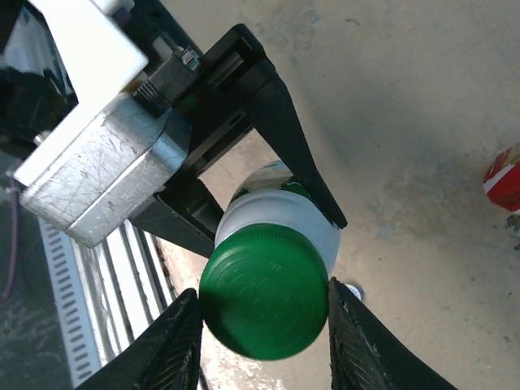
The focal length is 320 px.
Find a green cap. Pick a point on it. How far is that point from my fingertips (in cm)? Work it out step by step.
Where the fingertips would meet: pixel (265, 301), depth ≈ 9.6 cm
Green cap: pixel (264, 301), depth ≈ 9.1 cm
Forward = object depth − fingertip depth = 9.1 − 9.6 = -0.5 cm
Right of the fingertips ≈ 0.0 cm
Down from the fingertips ≈ -0.2 cm
Distance = √(forward² + right² + down²) = √((-0.5)² + 0.0² + (-0.2)²) = 0.5 cm
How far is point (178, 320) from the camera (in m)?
0.071
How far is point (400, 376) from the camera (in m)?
0.051
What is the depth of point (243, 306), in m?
0.092
